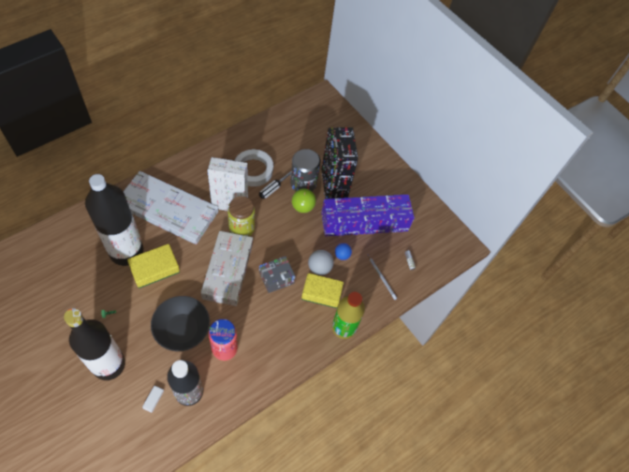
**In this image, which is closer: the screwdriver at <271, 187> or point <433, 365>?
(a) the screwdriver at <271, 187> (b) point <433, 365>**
(a) the screwdriver at <271, 187>

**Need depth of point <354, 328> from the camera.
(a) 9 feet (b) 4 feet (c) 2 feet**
(b) 4 feet

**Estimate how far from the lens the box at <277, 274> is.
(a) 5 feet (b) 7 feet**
(a) 5 feet

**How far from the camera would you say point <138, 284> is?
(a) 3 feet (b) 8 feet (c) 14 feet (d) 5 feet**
(d) 5 feet

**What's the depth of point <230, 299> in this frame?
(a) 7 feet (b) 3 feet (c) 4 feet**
(c) 4 feet

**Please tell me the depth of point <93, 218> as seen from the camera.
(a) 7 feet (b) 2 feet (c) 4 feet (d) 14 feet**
(c) 4 feet

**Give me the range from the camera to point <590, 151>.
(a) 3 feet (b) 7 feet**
(b) 7 feet

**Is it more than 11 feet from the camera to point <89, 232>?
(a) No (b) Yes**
(a) No

